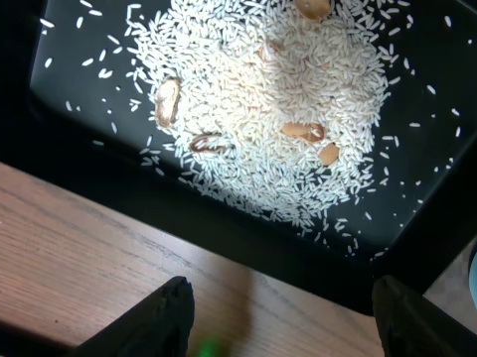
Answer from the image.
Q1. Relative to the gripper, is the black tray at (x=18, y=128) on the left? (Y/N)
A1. Y

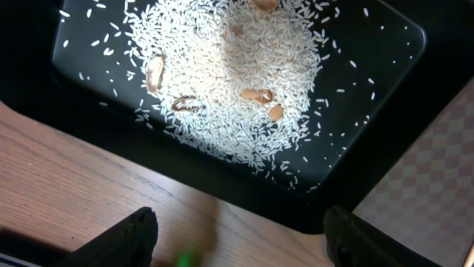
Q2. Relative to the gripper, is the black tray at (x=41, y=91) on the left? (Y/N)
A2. Y

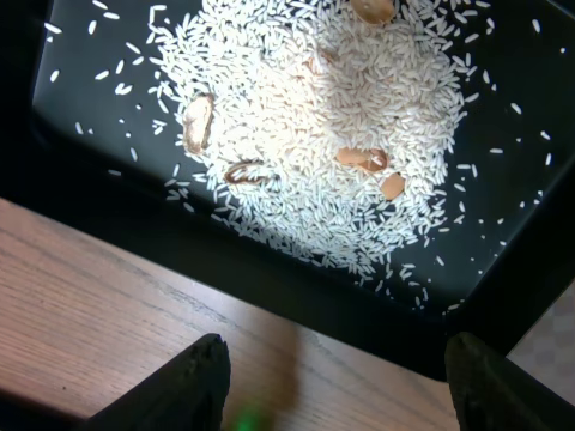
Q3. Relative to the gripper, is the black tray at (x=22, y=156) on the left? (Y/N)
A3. Y

